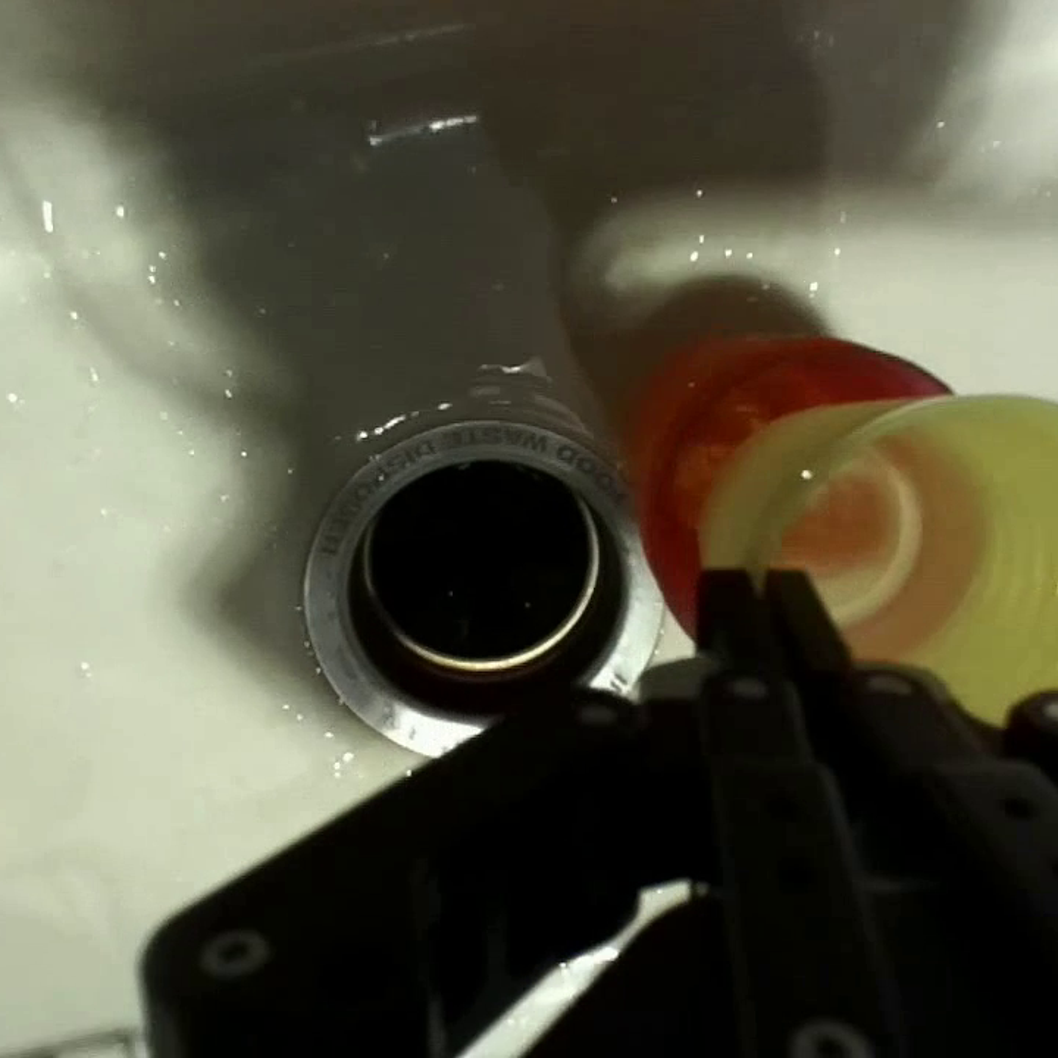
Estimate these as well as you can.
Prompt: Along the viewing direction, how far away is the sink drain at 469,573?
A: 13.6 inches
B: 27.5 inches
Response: A: 13.6 inches

